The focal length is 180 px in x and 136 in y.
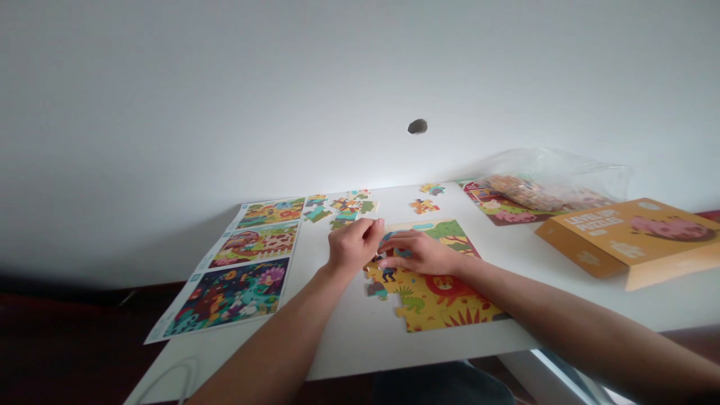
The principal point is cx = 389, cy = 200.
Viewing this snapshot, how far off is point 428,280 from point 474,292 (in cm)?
6.9

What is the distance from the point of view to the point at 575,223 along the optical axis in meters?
0.298

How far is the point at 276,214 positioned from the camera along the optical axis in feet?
1.488

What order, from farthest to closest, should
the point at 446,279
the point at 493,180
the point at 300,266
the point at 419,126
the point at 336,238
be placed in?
the point at 493,180 > the point at 419,126 > the point at 300,266 > the point at 446,279 > the point at 336,238

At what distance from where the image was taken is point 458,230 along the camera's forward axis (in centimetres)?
36.8

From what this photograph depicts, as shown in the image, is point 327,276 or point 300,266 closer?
point 327,276

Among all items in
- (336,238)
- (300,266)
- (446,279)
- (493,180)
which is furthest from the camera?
(493,180)

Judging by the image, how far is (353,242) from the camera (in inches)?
9.04

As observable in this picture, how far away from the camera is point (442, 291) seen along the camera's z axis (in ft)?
0.883

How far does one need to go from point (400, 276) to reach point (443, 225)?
0.166 m

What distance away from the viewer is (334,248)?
9.50 inches

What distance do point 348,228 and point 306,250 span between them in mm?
177

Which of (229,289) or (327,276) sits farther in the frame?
(229,289)

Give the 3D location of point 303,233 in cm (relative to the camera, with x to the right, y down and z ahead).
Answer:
(-19.3, 9.9, 39.2)

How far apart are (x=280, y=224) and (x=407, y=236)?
1.065 feet

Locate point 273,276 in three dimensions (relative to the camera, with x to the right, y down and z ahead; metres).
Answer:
(-0.208, 0.181, 0.312)

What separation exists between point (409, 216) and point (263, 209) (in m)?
0.395

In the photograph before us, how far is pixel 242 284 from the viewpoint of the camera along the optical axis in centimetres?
30.4

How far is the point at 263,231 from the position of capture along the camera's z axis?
405mm

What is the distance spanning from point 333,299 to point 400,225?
215mm

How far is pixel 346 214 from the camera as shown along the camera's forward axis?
437 millimetres

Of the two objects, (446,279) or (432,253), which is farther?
(446,279)

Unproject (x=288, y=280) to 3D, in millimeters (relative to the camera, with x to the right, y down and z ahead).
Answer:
(-176, 184, 303)
